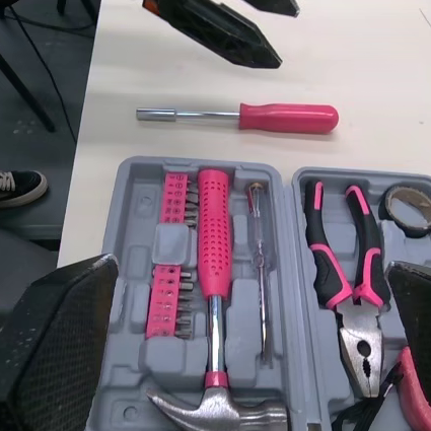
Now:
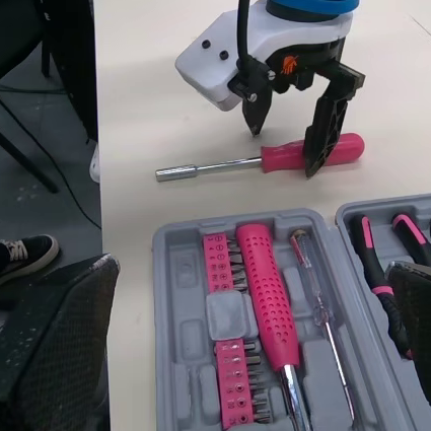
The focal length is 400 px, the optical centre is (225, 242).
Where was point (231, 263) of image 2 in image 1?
[187, 201]
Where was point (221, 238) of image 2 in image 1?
[182, 178]
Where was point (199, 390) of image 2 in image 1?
[131, 303]
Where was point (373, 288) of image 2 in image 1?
[311, 245]
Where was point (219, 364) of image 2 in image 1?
[154, 284]
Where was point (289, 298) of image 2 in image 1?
[232, 241]
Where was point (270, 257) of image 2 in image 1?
[223, 201]
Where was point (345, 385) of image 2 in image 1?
[263, 321]
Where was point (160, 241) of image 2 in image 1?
[125, 171]
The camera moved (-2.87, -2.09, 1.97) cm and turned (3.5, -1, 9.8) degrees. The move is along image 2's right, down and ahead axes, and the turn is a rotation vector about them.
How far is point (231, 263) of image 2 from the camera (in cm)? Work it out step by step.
In image 1: (187, 201)
Lens distortion: small
With the camera's turn undone = (187, 201) rotated by (-3.5, 1, -9.8) degrees = (190, 232)
Shift in x = 190 - 231 = -41 px
Pixels from centre = 190 - 225 = -35 px
Depth = (focal length · move right - pixels from centre · move ahead) / shift = (400 · (-2.87) - (-35) · 1.97) / (-41) = (-1148 - (-68.95)) / (-41) = -1079.05 / (-41) = 26.3 cm
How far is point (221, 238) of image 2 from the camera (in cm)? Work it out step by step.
In image 1: (182, 178)
Lens distortion: small
With the camera's turn undone = (182, 178) rotated by (-3.5, 1, -9.8) degrees = (181, 210)
Shift in x = 181 - 221 = -40 px
Pixels from centre = 181 - 225 = -44 px
Depth = (focal length · move right - pixels from centre · move ahead) / shift = (400 · (-2.87) - (-44) · 1.97) / (-40) = (-1148 - (-86.68)) / (-40) = -1061.32 / (-40) = 26.5 cm
